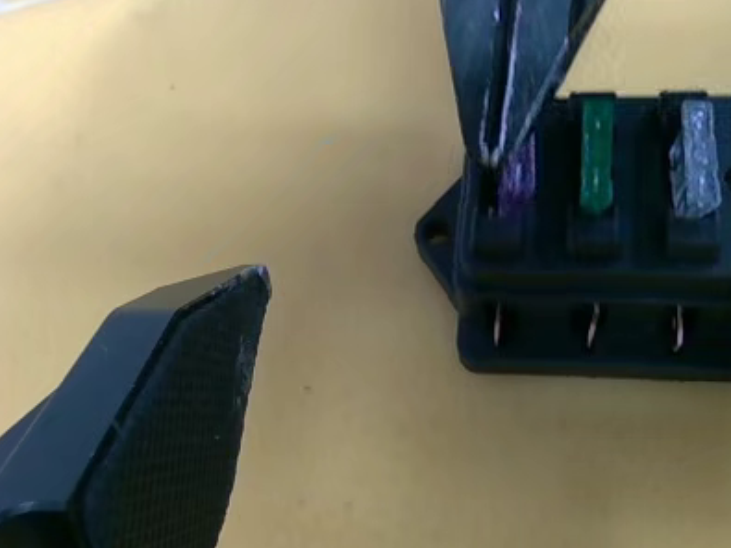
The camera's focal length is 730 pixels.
Prompt: Compute the norm of the vector from the spot at pixel (432, 537) to the translucent purple fuse near (515, 174).
1: 6.1 centimeters
2: 9.7 centimeters
Response: 1

Prompt: In terms of distance to the camera, which is greater: the translucent purple fuse near (515, 174) or the spot at pixel (150, 317)?
1: the spot at pixel (150, 317)
2: the translucent purple fuse near (515, 174)
Response: 2

Prompt: Quick check: how far is the spot at pixel (678, 232) from the spot at pixel (589, 441)?
1: 7.0 centimeters
2: 12.2 centimeters
3: 4.0 centimeters
4: 21.1 centimeters
Response: 3

